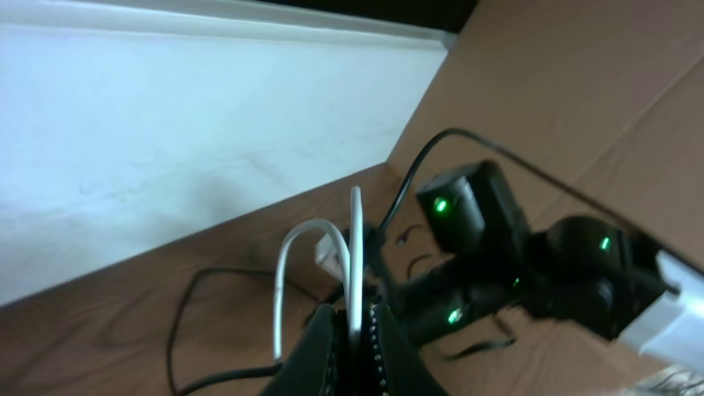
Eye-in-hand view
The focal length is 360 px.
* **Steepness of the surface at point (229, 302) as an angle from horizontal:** 0°
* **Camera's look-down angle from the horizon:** 36°
